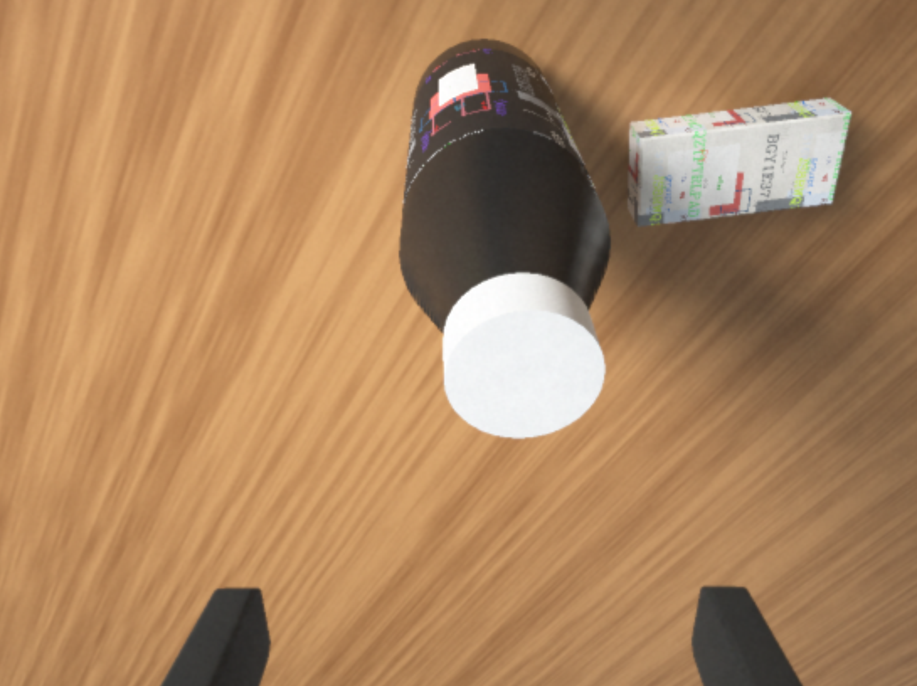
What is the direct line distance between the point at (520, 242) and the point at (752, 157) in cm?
15.2
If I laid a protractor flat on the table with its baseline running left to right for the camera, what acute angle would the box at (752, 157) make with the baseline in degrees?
7
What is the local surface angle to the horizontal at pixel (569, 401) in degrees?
0
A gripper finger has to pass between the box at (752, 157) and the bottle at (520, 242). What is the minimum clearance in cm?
2.9
